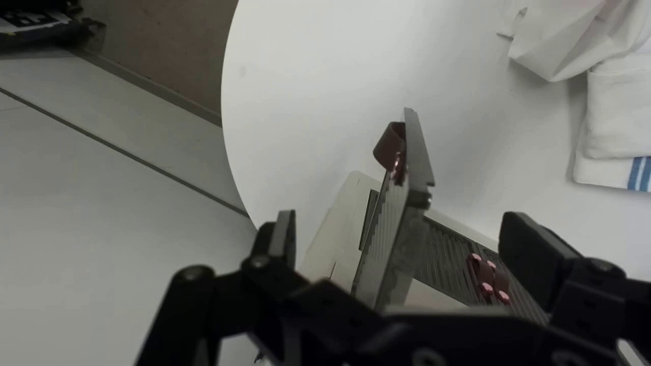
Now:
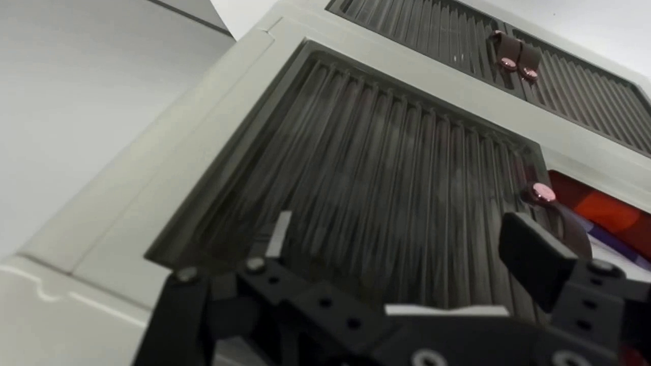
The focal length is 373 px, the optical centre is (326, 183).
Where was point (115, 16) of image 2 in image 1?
[153, 199]
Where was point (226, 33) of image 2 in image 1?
[243, 214]
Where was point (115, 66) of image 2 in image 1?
[150, 246]
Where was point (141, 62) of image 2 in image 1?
[172, 241]
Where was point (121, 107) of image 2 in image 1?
[153, 286]
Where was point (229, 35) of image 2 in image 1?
[245, 215]
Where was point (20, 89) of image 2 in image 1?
[69, 270]
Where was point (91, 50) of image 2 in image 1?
[131, 230]
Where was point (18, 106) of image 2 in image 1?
[65, 287]
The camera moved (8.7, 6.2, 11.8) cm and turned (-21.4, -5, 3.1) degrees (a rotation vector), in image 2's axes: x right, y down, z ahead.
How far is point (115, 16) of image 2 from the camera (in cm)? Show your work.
Same point in image 1: (153, 199)
Lens distortion: small
Without the rotation = (153, 199) rotated by (21.4, 5, -3.1) degrees = (181, 66)
Shift in x = 181 − 115 = 66 px
Pixels from centre = 181 − 326 = -145 px
Depth = (focal length × move right − pixels from centre × move ahead) / shift = (373 × 8.7 − (-145) × 11.8) / 66 = (3245.1 − (-1711)) / 66 = 4956.1 / 66 = 75.1 cm
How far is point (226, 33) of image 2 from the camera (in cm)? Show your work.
Same point in image 1: (243, 214)
Lens distortion: small
Without the rotation = (243, 214) rotated by (21.4, 5, -3.1) degrees = (272, 76)
Shift in x = 272 − 226 = 46 px
Pixels from centre = 272 − 326 = -54 px
Depth = (focal length × move right − pixels from centre × move ahead) / shift = (373 × 8.7 − (-54) × 11.8) / 46 = (3245.1 − (-637.2)) / 46 = 3882.3 / 46 = 84.4 cm
